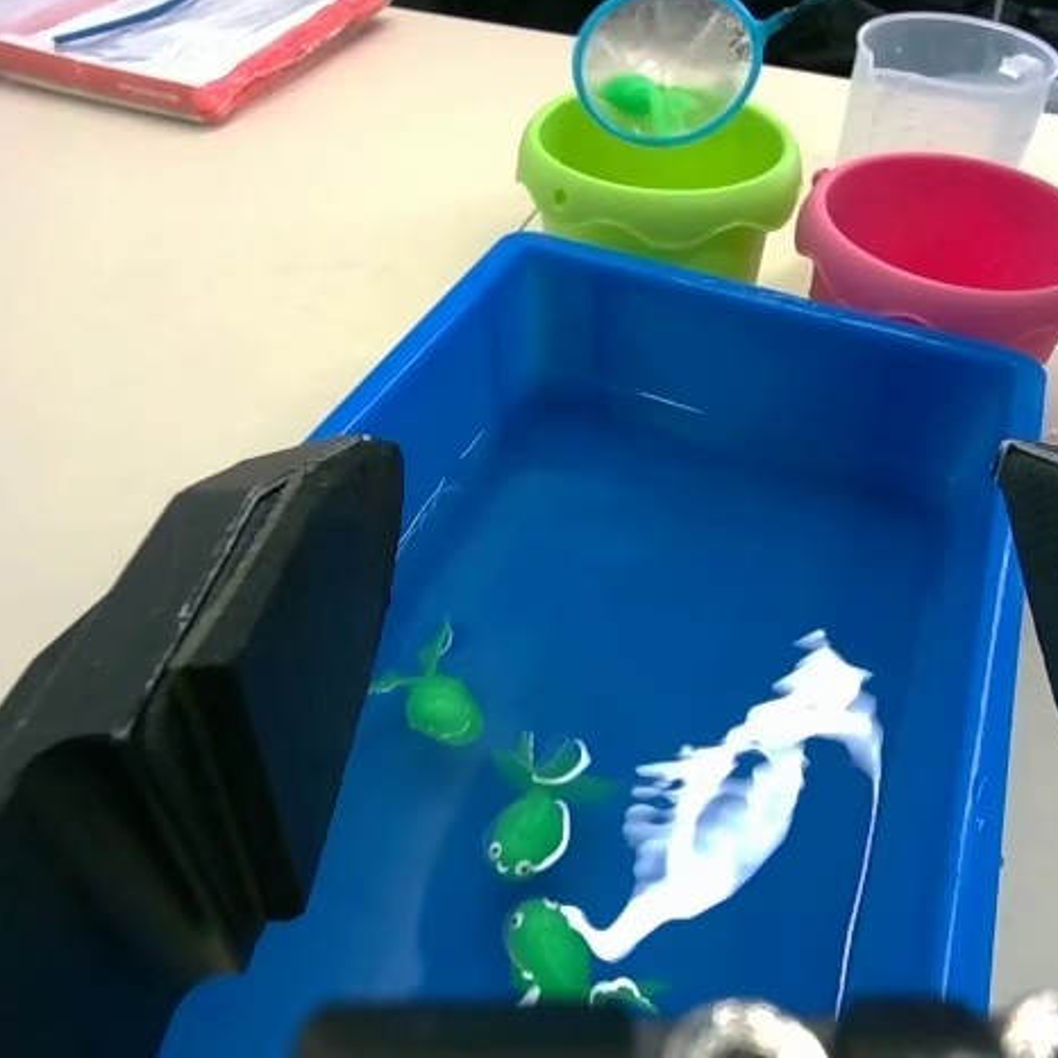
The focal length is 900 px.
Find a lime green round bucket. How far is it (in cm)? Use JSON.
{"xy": [695, 205], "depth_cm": 31.5}
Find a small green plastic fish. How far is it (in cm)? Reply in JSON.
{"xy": [443, 711], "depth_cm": 23.3}
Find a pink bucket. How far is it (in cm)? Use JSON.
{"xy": [988, 230], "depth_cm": 36.1}
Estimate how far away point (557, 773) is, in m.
0.229
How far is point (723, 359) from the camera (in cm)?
31.0
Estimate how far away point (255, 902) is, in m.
0.067
